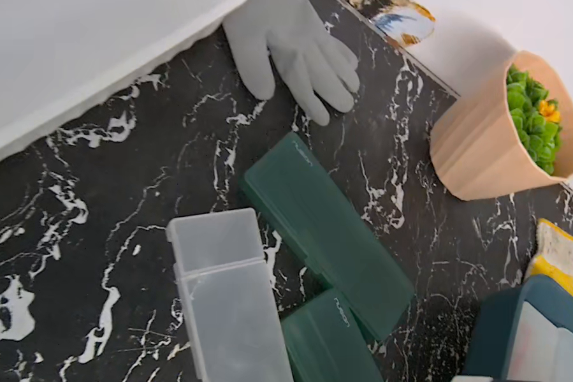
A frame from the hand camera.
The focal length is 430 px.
Prompt: To put the grey glove at (278, 25) at the green case at (295, 195), which way in the frame must it move? Answer with up or down.
Response: Down

Prompt: the spot where the tan plant pot at (482, 160) is: what camera-relative move (left/right, up/down, forward/back) gets the green case at (295, 195) there? Give it in inches.
Response: Right 7.6 in, then up 1.7 in, then forward 2.8 in

Prompt: The tan plant pot at (482, 160): which way does the grey glove at (278, 25) have to move to get there, right or left?
Response: Right

